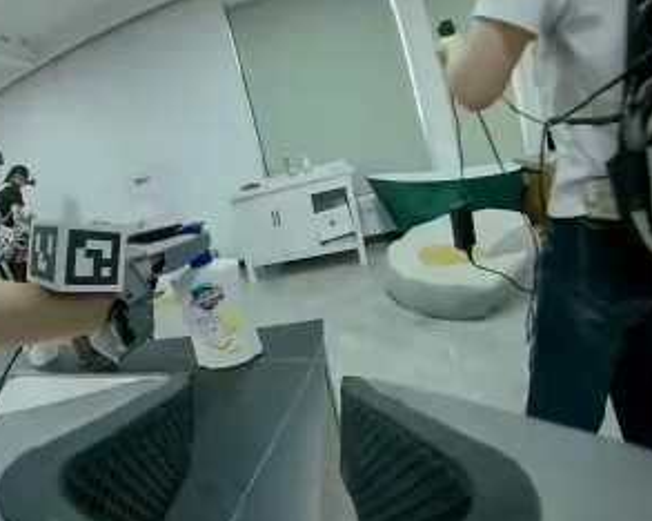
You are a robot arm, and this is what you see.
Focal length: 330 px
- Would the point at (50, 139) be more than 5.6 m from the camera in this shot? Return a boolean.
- False
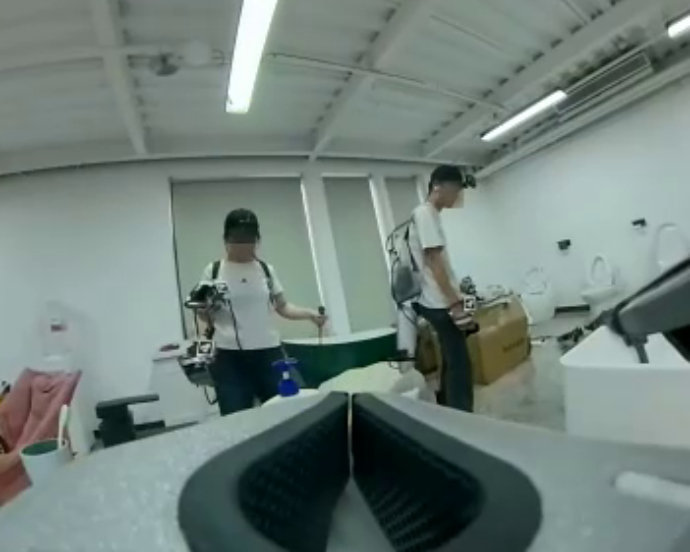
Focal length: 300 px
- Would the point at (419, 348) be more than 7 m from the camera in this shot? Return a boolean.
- False
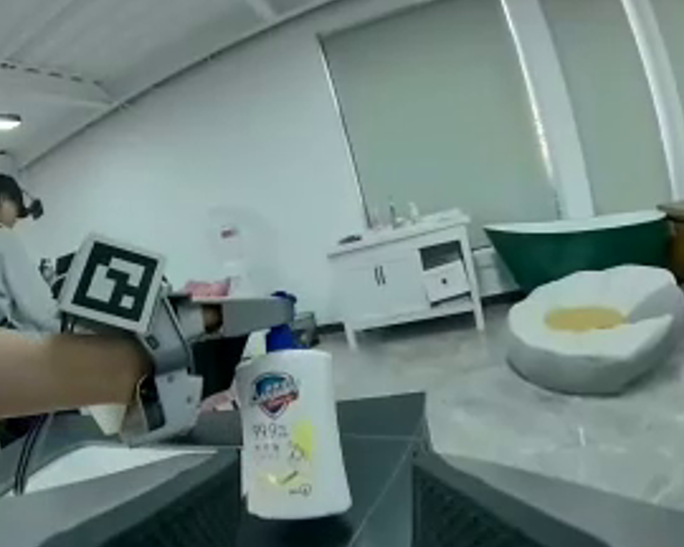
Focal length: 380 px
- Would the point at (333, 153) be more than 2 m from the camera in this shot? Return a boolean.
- True
